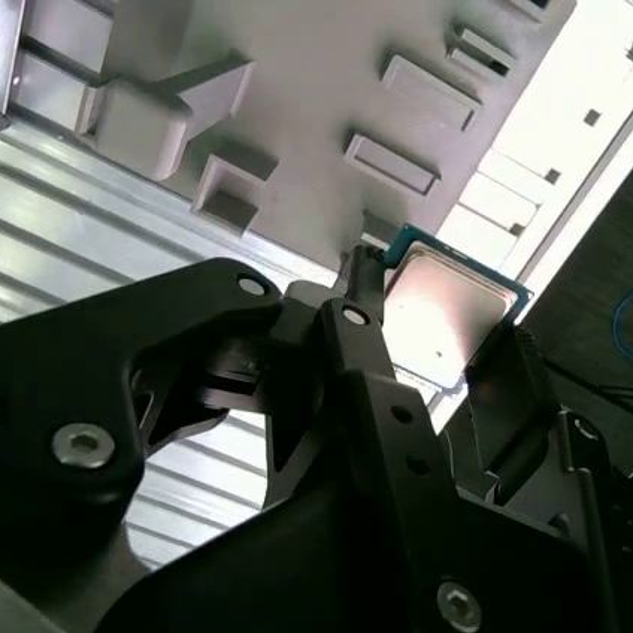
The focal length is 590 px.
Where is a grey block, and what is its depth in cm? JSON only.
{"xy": [447, 103], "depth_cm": 33.3}
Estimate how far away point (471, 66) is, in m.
0.312
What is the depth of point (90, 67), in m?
0.339
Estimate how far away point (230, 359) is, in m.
0.104
